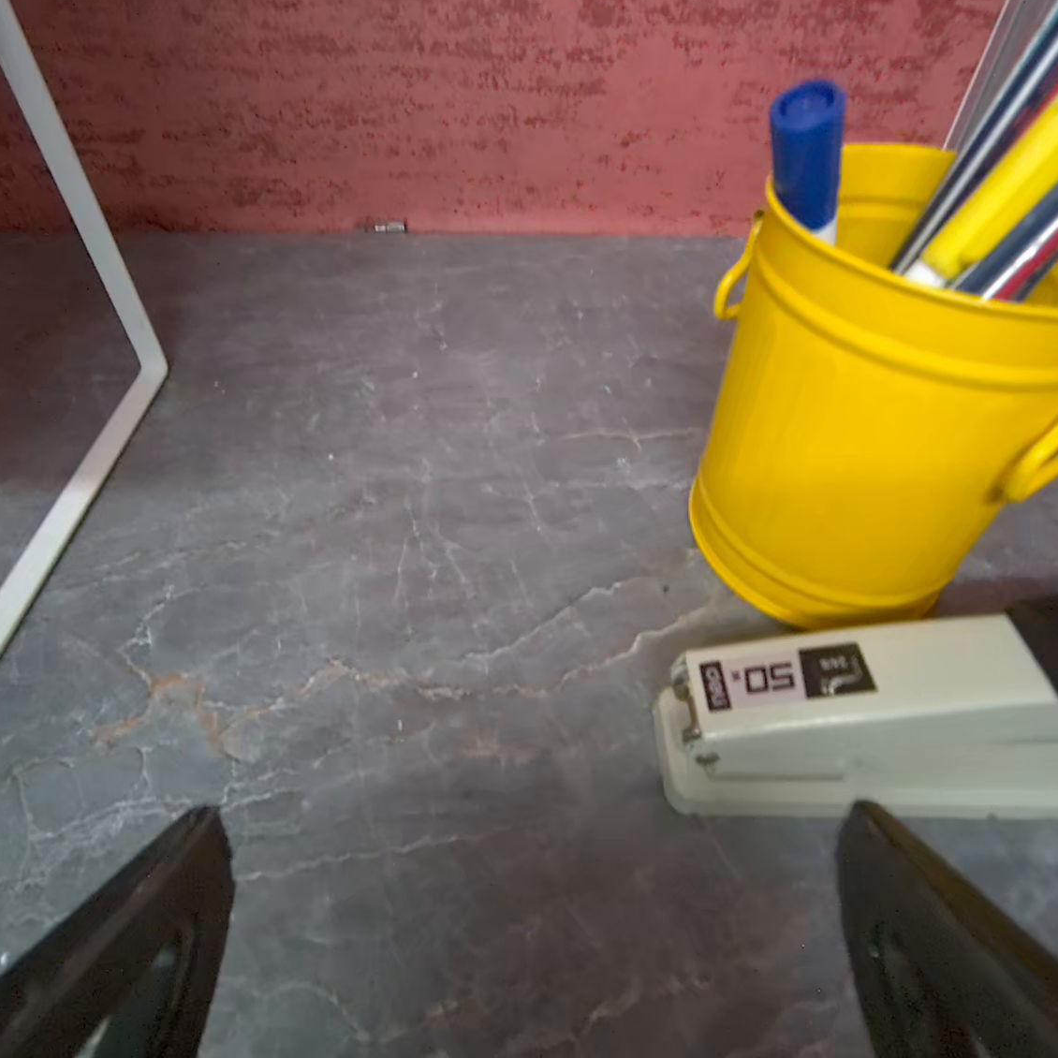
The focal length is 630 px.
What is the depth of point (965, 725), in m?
0.152
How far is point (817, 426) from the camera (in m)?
0.171
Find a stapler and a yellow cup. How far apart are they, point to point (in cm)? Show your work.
Stapler: at (1037, 709), depth ~ 14.9 cm
Yellow cup: at (906, 404), depth ~ 15.5 cm
Offset across the image ~ 7.3 cm
Depth offset = 15.5 - 14.9 = 0.6 cm
Total distance = sqrt(offset across the image**2 + depth offset**2) = sqrt(7.3**2 + 0.6**2) = 7.3 cm
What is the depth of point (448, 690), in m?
0.197
